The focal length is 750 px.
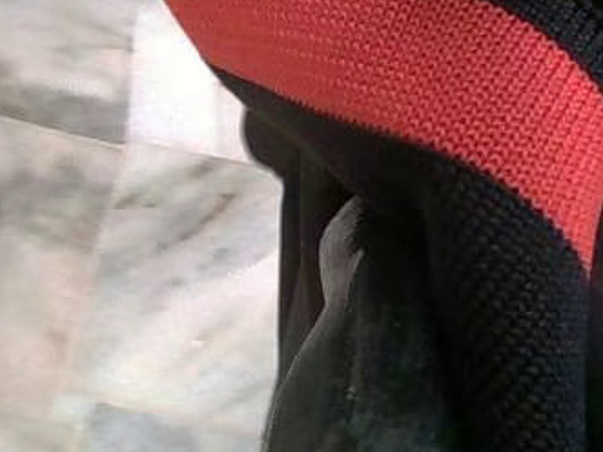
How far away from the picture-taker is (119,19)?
1049mm

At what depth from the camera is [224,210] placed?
2.927 feet

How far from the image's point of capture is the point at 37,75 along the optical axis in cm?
100.8

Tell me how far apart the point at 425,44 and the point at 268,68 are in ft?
0.063

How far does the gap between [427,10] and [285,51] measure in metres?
0.017

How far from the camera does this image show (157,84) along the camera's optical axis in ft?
3.240

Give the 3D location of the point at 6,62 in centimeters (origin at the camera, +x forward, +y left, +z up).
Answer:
(102.2, 38.7, 21.8)

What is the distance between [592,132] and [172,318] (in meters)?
0.803

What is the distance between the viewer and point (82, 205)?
2.992ft

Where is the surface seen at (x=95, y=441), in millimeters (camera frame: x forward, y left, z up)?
(787, 198, -211)

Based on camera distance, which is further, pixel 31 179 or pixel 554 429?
pixel 31 179

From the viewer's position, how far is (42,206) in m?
0.915

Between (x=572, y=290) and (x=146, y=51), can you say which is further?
(x=146, y=51)

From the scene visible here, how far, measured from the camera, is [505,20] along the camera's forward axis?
0.057 m

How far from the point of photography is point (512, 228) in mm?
59

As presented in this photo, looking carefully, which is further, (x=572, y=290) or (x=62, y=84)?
(x=62, y=84)

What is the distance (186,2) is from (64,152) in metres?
0.912

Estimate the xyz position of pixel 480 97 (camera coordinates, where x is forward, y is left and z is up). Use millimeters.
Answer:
(59, -15, 11)

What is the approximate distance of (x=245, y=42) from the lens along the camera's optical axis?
0.075m

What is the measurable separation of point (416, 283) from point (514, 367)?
0.013 meters

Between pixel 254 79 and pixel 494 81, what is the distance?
28 mm
